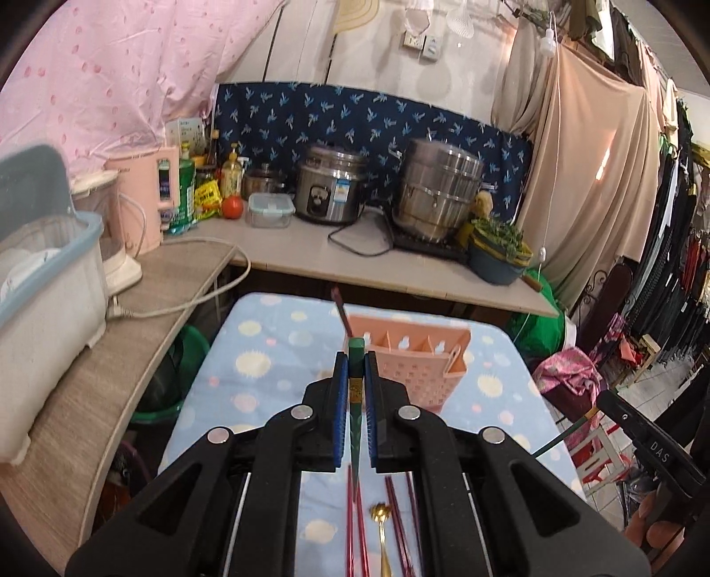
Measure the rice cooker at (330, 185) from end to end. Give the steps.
Actual span ≈ 22.1 cm
Edges: (298, 180), (362, 190)
Apparent span = √((362 − 298)² + (190 − 180)²) = 65 px
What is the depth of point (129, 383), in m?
0.261
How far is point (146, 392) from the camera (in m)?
0.450
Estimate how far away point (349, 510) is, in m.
0.259
